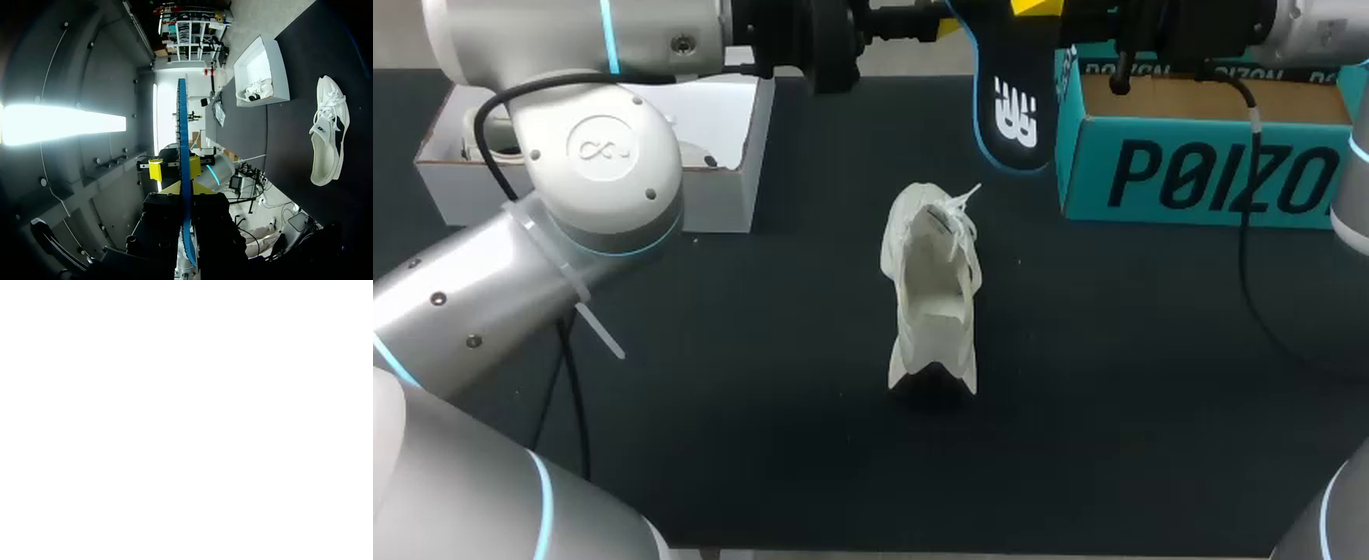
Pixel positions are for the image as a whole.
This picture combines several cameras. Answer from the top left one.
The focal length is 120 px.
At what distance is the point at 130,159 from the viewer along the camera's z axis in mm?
3541

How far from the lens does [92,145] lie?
7.237ft

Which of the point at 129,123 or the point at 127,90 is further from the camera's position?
the point at 129,123

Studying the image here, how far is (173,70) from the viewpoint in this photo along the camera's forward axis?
14.900ft

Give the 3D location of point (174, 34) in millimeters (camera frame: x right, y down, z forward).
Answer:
(-426, -3373, 2960)

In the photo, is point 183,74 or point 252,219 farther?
point 183,74

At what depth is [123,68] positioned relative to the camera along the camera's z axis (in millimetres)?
3260

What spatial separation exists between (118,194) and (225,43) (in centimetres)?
562.3

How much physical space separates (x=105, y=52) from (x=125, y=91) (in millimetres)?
1645

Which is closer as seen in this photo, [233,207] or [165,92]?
[233,207]

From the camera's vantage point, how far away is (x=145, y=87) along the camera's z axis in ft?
14.915

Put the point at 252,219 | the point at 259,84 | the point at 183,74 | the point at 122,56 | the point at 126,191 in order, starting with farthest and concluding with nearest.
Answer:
the point at 183,74, the point at 126,191, the point at 122,56, the point at 252,219, the point at 259,84

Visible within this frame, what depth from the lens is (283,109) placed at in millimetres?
402

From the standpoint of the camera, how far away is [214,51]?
116.42 inches

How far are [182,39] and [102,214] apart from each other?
215.45 inches

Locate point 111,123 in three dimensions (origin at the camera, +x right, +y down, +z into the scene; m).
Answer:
(-1.297, -0.234, 1.817)

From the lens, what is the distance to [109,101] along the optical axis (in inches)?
112.34

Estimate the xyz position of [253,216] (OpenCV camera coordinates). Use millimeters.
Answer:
(1222, 1472, 1710)

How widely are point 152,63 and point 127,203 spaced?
562.5 cm

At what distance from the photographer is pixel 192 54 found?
4237 millimetres

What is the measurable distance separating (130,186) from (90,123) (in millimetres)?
3384

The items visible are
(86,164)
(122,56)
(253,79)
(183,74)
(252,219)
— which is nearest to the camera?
(253,79)

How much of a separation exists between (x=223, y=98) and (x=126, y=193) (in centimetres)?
416.1
